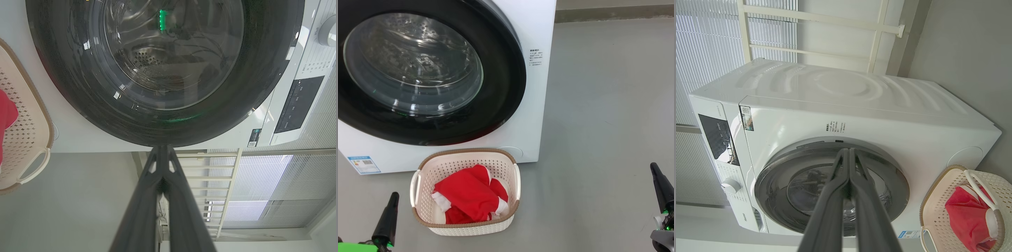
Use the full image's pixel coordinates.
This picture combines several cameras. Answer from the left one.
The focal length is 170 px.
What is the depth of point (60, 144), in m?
0.52
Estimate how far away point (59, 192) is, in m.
0.66
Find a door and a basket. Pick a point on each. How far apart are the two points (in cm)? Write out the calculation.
Door: pixel (161, 115), depth ≈ 40.9 cm
Basket: pixel (43, 115), depth ≈ 43.5 cm
Difference across the image ≈ 31.0 cm
Depth difference = 43.5 - 40.9 = 2.6 cm
Distance = sqrt(difference across the image^2 + depth difference^2) = sqrt(31.0^2 + 2.6^2) = 31.1 cm
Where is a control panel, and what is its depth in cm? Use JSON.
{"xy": [298, 105], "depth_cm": 41.6}
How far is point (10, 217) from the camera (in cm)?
44.6
